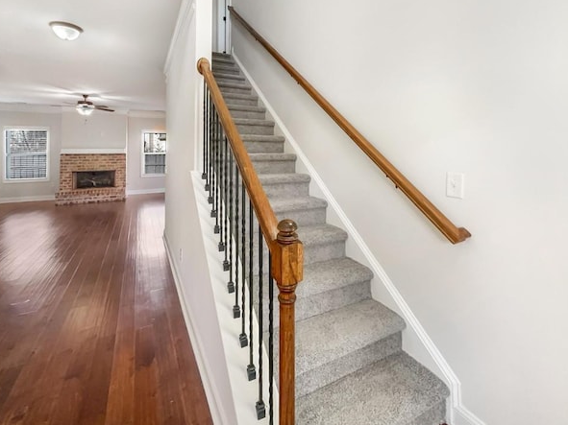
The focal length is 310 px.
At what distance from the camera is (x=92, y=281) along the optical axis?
10.8 ft

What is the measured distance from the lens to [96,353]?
6.91ft

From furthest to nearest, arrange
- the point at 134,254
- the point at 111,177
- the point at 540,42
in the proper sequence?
the point at 111,177 → the point at 134,254 → the point at 540,42

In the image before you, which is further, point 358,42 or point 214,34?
point 214,34

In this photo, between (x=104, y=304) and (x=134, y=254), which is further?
(x=134, y=254)

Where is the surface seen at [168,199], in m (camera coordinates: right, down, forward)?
(-1.53, -0.18, 4.16)

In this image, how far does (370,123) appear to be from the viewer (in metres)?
1.98

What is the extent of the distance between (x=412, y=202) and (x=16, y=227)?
6.80m

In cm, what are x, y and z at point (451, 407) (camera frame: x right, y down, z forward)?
(82, 96, 148)

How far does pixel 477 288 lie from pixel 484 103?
827mm

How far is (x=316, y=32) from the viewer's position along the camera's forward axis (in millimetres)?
2548

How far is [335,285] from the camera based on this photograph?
6.04 feet

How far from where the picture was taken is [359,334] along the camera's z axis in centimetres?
162

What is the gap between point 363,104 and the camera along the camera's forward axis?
2037mm

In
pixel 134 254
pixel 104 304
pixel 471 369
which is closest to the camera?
pixel 471 369

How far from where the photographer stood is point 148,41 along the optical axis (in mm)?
3570

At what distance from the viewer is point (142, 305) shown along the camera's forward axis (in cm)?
281

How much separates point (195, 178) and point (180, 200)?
2.61ft

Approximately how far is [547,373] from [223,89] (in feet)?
11.6

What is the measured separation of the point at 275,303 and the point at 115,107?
907cm

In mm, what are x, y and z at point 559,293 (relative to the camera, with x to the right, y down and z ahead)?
(1025, 300, 1114)

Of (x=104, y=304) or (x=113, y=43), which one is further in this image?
(x=113, y=43)

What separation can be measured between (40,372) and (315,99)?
8.35 feet
